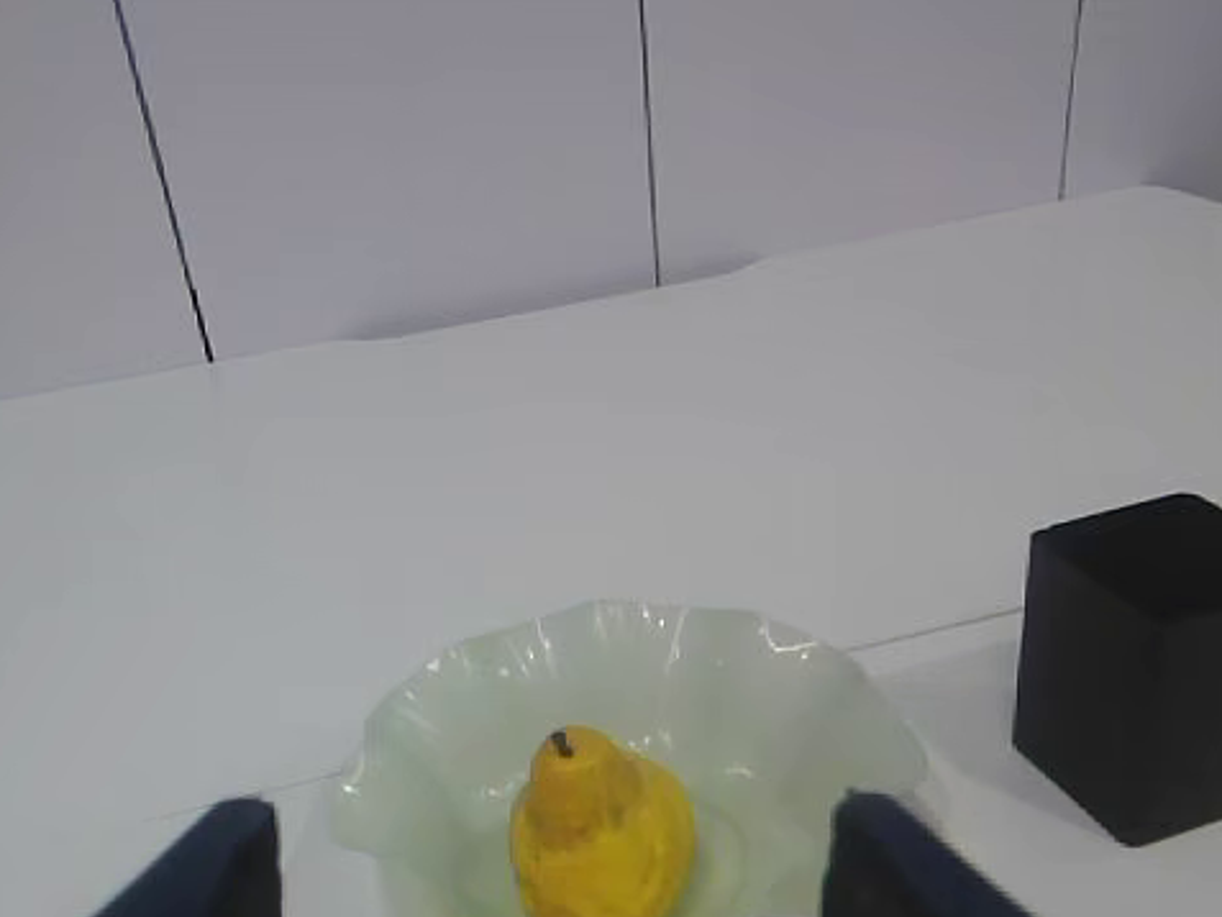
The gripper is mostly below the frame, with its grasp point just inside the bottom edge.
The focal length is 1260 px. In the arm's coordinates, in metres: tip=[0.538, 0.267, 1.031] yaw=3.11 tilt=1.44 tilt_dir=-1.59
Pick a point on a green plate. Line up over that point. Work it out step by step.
Green plate: pixel (810, 723)
Spot straight below the gripper: below the image
Offset right in the image ≈ 0.095 m
Offset up in the image ≈ 0.327 m
Image right, in the arm's axes = (cos(yaw), sin(yaw)) = (cos(3.11), sin(3.11)) = (-1.000, 0.032)
Image up, in the arm's axes = (-sin(yaw), cos(yaw)) = (-0.032, -1.000)
Move = offset right · image right + offset up · image up = 0.095 · (-1.000, 0.032) + 0.327 · (-0.032, -1.000) = (-0.105, -0.324) m
Goal = tip + move = (0.538, 0.267) + (-0.105, -0.324) = (0.433, -0.057) m
Length of the move = √((-0.105)² + (-0.324)²) = 0.341 m
Lined up already (within 0.02 m)? 0.341 ≥ 0.02, so no
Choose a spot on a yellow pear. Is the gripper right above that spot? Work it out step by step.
Yellow pear: pixel (603, 841)
Spot straight below the gripper: below the image
Offset right in the image ≈ 0.007 m
Offset up in the image ≈ 0.243 m
Image right, in the arm's axes = (cos(yaw), sin(yaw)) = (cos(3.11), sin(3.11)) = (-1.000, 0.032)
Image up, in the arm's axes = (-sin(yaw), cos(yaw)) = (-0.032, -1.000)
Move = offset right · image right + offset up · image up = 0.007 · (-1.000, 0.032) + 0.243 · (-0.032, -1.000) = (-0.015, -0.243) m
Goal = tip + move = (0.538, 0.267) + (-0.015, -0.243) = (0.523, 0.024) m
Length of the move = √((-0.015)² + (-0.243)²) = 0.243 m
Lined up (within 0.02 m)? 0.243 ≥ 0.02, so no
